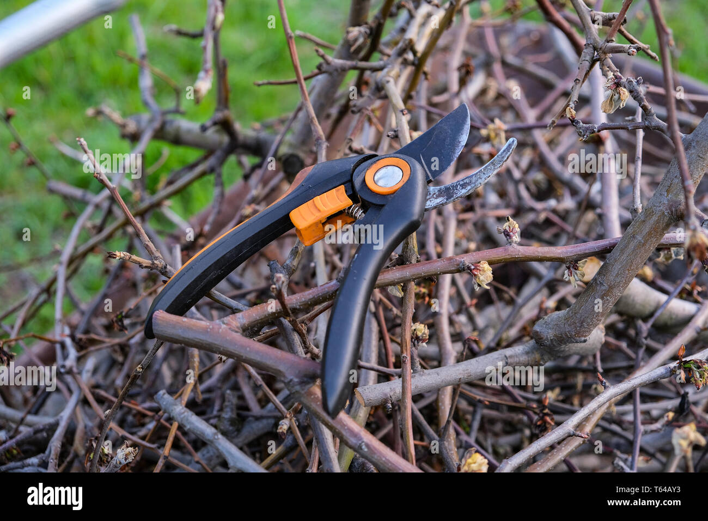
Query: Is the orange pivot ring at (387,175)'s width bigger than 50 mm?
Result: nope
Query: please estimate depth for the orange safety latch at (319,214)
I need it in millimeters. Digits only.
Result: 389
Query: To grasp the pruning shears at (337,209), what opening width is needed, in millimeters? Digits only.
Result: 67
